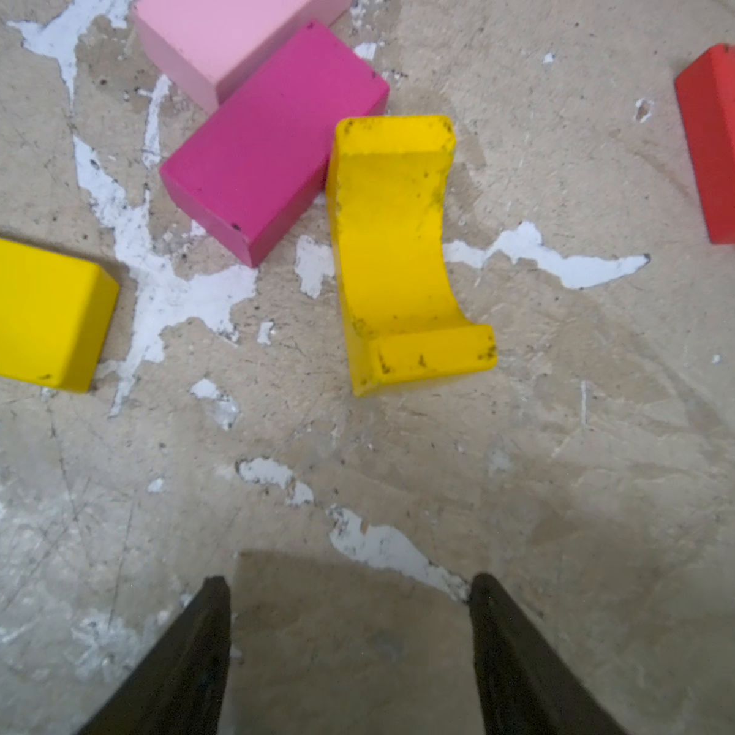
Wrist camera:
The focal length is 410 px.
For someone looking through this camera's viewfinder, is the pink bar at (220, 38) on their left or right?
left
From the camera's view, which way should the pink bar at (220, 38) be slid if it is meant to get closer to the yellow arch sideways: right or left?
right
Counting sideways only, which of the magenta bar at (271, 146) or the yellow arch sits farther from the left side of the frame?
the yellow arch
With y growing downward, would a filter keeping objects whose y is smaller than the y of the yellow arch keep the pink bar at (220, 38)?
yes
